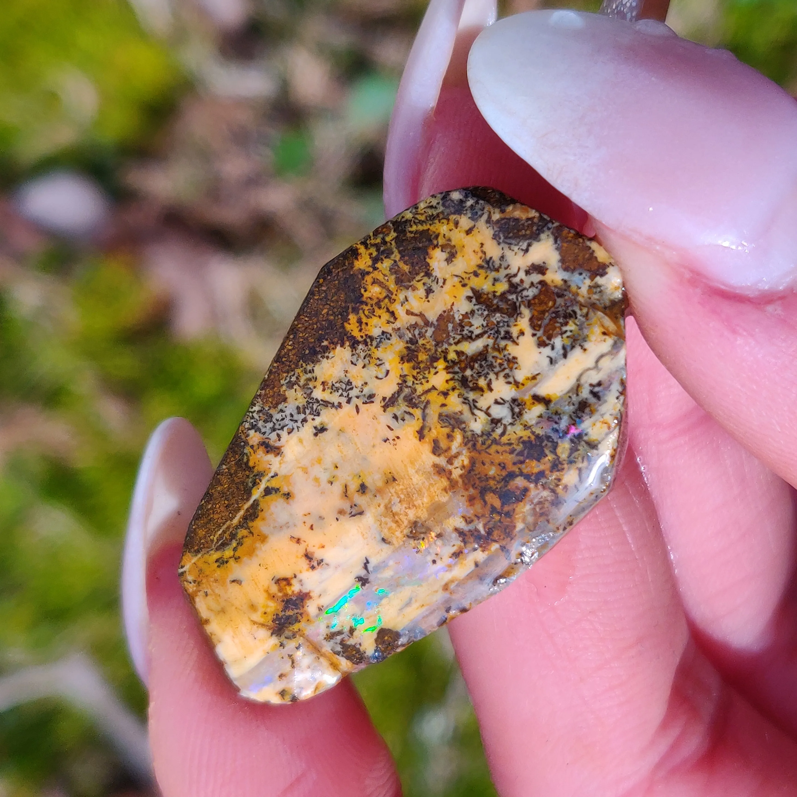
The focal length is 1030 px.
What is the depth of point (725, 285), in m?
0.06
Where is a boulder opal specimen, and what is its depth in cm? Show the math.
Pixel: (411, 443)
Edges: (232, 678), (571, 232)
Size in the image = √((571 - 232)² + (678 - 232)²) = 560 px
True size ≈ 3.8 cm
Depth = focal length × true size / size in the image = 1030 × 3.8 / 560 = 7.0 cm
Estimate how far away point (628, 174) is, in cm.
6.4
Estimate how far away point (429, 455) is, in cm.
6.9
